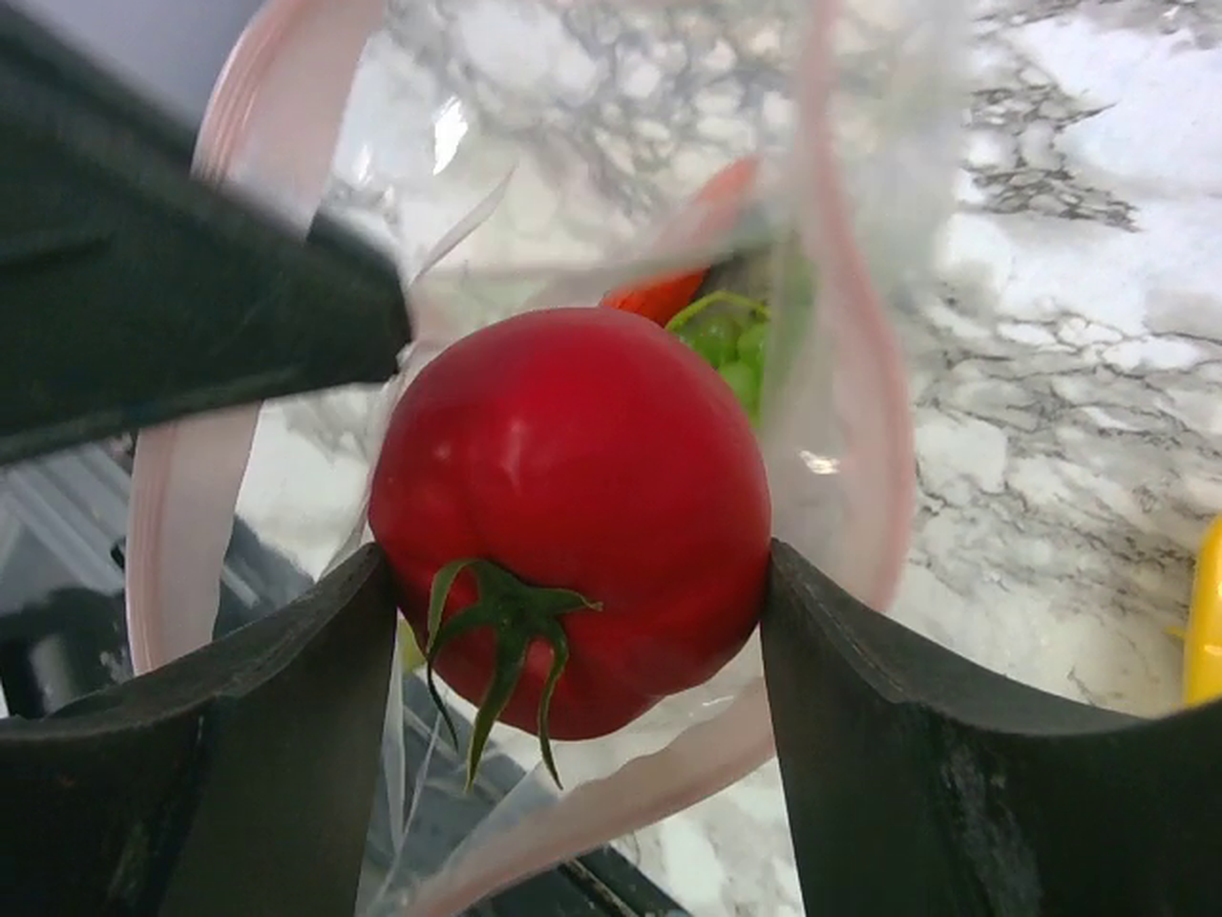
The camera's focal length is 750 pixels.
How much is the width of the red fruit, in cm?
about 6.8cm

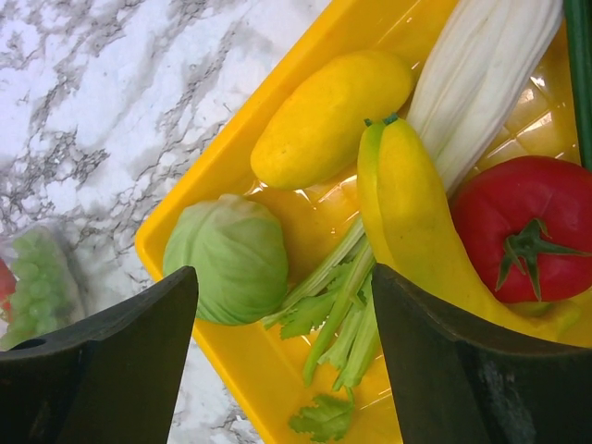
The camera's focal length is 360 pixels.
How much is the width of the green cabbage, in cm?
about 9.0cm

